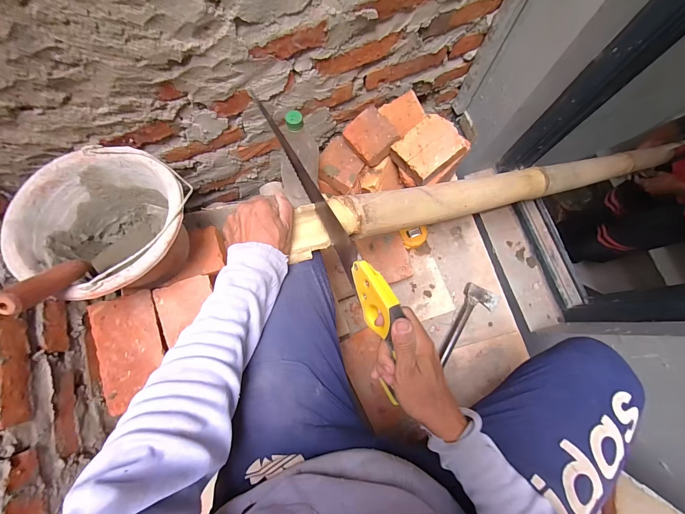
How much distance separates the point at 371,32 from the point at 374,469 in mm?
652

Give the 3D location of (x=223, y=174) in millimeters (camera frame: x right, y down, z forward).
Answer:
(-285, -197, 741)

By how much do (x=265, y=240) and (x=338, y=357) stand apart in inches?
7.47

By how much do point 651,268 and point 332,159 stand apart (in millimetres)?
1704

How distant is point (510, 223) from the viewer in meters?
0.901

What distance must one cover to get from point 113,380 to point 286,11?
2.055ft

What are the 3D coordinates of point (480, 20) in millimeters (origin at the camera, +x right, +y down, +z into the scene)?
(271, -463, 604)

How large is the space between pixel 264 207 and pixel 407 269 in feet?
1.273

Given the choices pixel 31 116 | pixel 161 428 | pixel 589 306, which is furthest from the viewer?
pixel 589 306

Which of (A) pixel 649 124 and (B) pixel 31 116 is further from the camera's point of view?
(A) pixel 649 124

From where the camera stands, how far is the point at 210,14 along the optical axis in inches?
16.11

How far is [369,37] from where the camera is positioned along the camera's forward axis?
542 millimetres

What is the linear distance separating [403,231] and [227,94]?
1.426 ft

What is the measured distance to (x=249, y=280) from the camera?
35.2 centimetres

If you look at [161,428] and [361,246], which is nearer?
[161,428]

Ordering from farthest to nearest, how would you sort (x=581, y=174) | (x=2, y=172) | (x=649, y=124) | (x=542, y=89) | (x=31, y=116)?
(x=649, y=124) > (x=581, y=174) > (x=542, y=89) > (x=2, y=172) > (x=31, y=116)

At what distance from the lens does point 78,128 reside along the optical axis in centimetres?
48.6

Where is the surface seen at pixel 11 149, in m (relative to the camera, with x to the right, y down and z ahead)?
(-0.506, -0.165, 0.473)

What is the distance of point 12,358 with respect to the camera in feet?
1.507

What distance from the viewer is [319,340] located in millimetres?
413

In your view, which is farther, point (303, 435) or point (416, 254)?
point (416, 254)

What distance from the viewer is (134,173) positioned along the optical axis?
53.1 centimetres

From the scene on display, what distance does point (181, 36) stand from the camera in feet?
1.383
